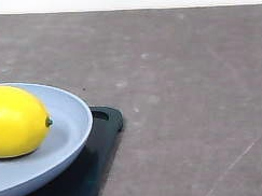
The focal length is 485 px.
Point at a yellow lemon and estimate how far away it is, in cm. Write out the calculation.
Position in the image: (1, 121)
Edge pixels: (2, 85), (2, 158)
Size in the image = 158 − 85 = 73 px
Real size ≈ 5.7 cm
Distance from the camera = focal length × real size ÷ size in the image = 485 × 5.7 ÷ 73 = 37.9 cm
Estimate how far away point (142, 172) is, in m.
0.383
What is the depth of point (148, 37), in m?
0.650
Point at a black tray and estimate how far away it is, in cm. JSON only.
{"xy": [80, 188], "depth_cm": 36.1}
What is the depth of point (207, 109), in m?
0.466
